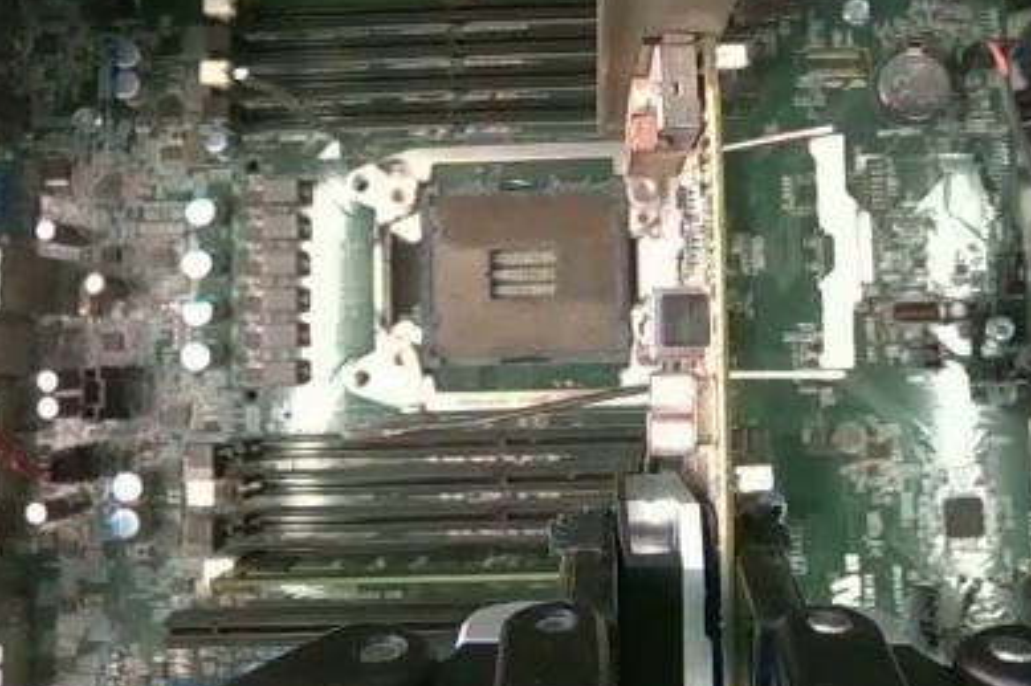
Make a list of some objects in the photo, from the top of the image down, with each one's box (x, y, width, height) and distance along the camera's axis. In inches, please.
cpu socket: [421, 185, 210, 181], 11.8 in
black memory slot: [239, 413, 405, 45], 11.5 in
black memory slot: [220, 434, 421, 43], 11.5 in
black memory slot: [236, 456, 392, 39], 11.5 in
black memory slot: [233, 479, 382, 48], 11.5 in
black memory slot: [225, 516, 324, 40], 11.4 in
black memory slot: [167, 599, 321, 50], 11.3 in

